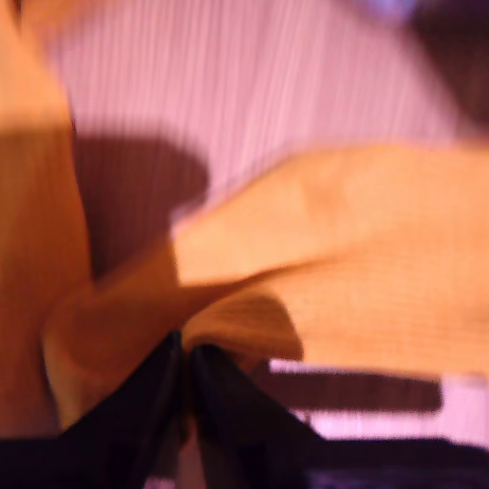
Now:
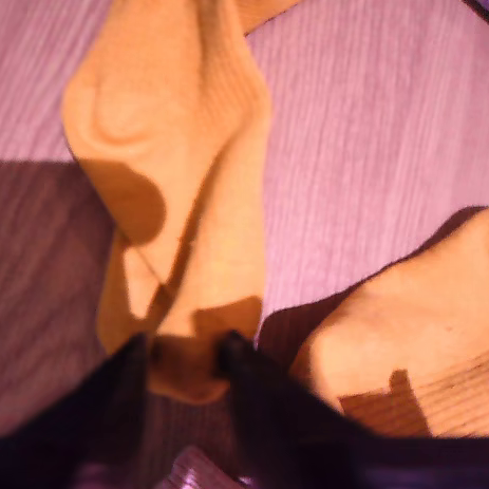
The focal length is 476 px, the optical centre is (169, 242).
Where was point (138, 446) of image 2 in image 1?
on the gripper
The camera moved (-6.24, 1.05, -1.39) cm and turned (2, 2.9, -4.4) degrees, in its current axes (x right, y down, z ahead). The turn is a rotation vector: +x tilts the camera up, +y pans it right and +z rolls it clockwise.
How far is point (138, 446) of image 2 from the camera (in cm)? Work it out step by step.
In image 1: it moves with the camera, so can't triangulate
Depth ~ 11.6 cm
